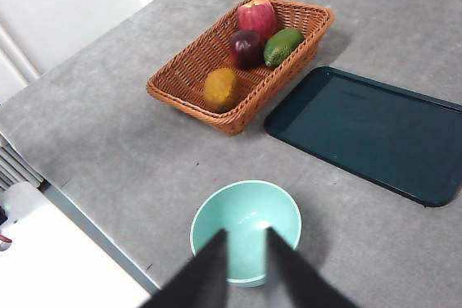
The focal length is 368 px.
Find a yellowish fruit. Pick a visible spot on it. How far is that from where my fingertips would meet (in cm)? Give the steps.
Where the fingertips would meet: pixel (248, 239), depth ≈ 12.3 cm
Yellowish fruit: pixel (222, 87), depth ≈ 55.0 cm
Ahead = object depth - fingertip depth = 55.0 - 12.3 = 42.7 cm
Right of the fingertips ≈ -3.5 cm
Down from the fingertips ≈ -12.5 cm
Total distance = √(ahead² + right² + down²) = √(42.7² + (-3.5)² + (-12.5)²) = 44.6 cm
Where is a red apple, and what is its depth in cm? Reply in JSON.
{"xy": [256, 15], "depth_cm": 62.2}
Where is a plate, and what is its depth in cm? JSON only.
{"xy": [381, 132], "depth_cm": 49.6}
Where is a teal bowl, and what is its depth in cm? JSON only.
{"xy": [247, 202], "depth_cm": 43.9}
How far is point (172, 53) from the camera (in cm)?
74.5
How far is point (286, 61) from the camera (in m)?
0.544
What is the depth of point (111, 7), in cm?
145.4
